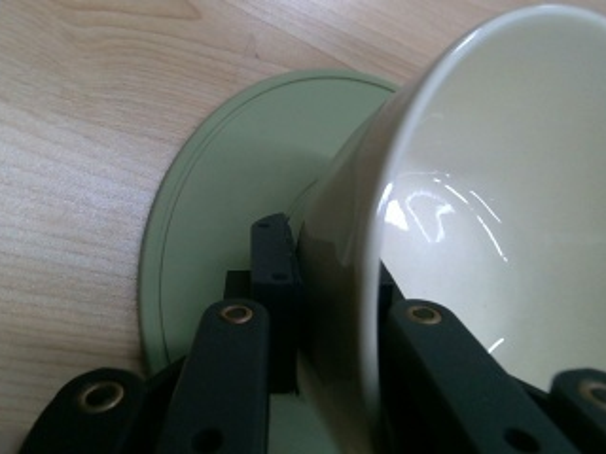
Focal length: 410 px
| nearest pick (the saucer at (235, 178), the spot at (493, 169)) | The saucer at (235, 178). |
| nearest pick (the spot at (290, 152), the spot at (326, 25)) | The spot at (290, 152). |
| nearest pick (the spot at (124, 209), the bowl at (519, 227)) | The spot at (124, 209). |
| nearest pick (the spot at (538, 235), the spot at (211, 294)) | The spot at (211, 294). |
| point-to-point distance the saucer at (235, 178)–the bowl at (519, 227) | 11.3 centimeters. |
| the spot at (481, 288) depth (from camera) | 16.1 centimeters. |
